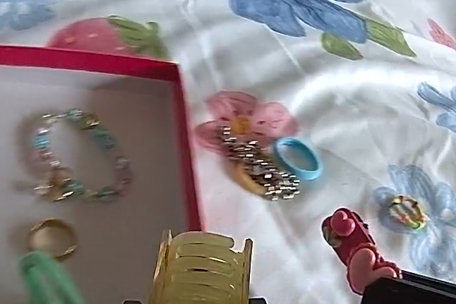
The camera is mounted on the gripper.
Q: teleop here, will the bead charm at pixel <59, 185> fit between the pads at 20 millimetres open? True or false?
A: false
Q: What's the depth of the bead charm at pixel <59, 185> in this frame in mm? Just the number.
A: 227
